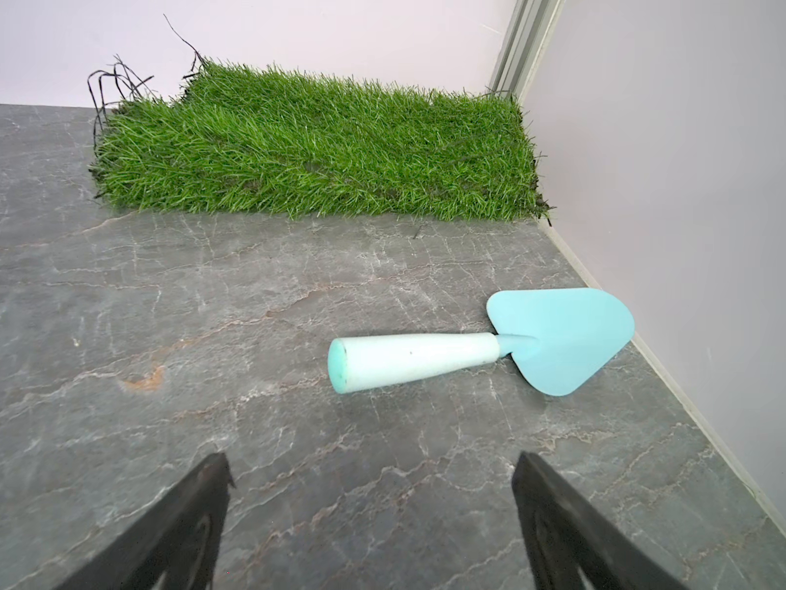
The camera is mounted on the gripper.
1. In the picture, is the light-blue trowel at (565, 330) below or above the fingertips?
above
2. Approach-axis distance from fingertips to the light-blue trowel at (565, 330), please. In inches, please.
4.7
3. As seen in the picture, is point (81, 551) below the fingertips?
yes
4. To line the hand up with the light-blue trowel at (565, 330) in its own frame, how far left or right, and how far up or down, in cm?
right 12.6, then down 3.2
